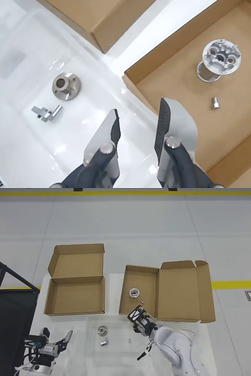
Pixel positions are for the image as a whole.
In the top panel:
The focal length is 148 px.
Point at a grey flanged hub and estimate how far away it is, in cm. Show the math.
Position in the image: (66, 85)
Edges: (52, 86), (80, 87)
Apparent span = sqrt((80 - 52)^2 + (87 - 86)^2) = 28 px
True span: about 5.3 cm
Distance from the camera = focal length * true span / apparent span = 148 * 5.3 / 28 = 28.0 cm
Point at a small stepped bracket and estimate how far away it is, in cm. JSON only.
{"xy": [46, 114], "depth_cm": 26.9}
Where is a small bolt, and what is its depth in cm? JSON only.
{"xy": [215, 103], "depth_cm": 26.0}
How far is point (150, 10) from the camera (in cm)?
30.6
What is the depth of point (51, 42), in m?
0.31
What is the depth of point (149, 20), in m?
0.30
